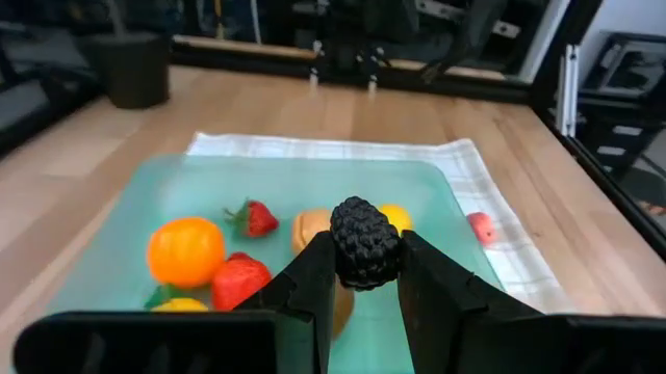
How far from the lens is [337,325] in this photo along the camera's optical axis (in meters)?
0.214

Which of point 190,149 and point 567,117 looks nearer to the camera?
point 190,149

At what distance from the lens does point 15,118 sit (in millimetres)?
410

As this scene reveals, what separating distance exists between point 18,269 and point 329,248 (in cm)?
30.8

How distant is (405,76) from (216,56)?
36.0 cm

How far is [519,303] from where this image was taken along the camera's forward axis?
0.063 metres

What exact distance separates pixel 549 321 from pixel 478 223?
308 mm

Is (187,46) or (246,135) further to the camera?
(187,46)

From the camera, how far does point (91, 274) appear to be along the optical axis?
0.201m

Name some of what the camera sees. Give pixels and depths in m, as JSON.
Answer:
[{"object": "dark bumpy blackberry", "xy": [364, 241], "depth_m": 0.099}]

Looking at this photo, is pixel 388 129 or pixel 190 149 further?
pixel 388 129

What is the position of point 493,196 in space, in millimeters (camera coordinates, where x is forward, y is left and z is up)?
(380, -178, -7)

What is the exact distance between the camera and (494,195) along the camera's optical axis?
1.251 feet

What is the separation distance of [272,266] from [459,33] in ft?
0.878

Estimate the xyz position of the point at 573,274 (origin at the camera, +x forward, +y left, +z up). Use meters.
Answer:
(0.314, -0.224, -0.079)

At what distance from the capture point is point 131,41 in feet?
1.419

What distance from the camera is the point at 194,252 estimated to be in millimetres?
237

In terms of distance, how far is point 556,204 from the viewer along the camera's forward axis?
0.399 metres
